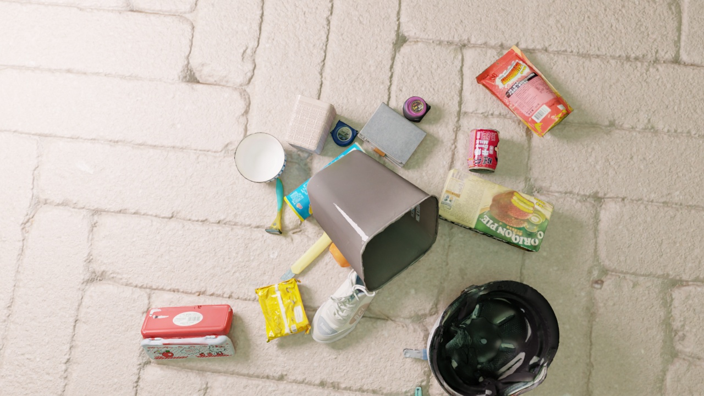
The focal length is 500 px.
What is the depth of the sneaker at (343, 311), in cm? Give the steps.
Edges: (362, 282), (313, 339)
True size across the view ≈ 16.6 cm
Apparent size = sqrt((362 - 313)^2 + (339 - 282)^2) = 75 px
Depth = focal length * true size / apparent size = 500 * 16.6 / 75 = 110.7 cm
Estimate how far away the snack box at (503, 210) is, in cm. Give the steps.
Edges: (442, 191), (546, 229)
True size across the view ≈ 24.8 cm
Apparent size = sqrt((546 - 442)^2 + (229 - 191)^2) = 111 px
Depth = focal length * true size / apparent size = 500 * 24.8 / 111 = 111.7 cm
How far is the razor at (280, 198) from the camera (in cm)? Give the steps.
Edges: (276, 178), (273, 234)
True size across the view ≈ 13.0 cm
Apparent size = sqrt((276 - 273)^2 + (234 - 178)^2) = 56 px
Depth = focal length * true size / apparent size = 500 * 13.0 / 56 = 116.1 cm
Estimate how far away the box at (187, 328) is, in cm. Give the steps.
Edges: (141, 333), (230, 329)
True size across the view ≈ 20.4 cm
Apparent size = sqrt((230 - 141)^2 + (333 - 329)^2) = 89 px
Depth = focal length * true size / apparent size = 500 * 20.4 / 89 = 114.6 cm
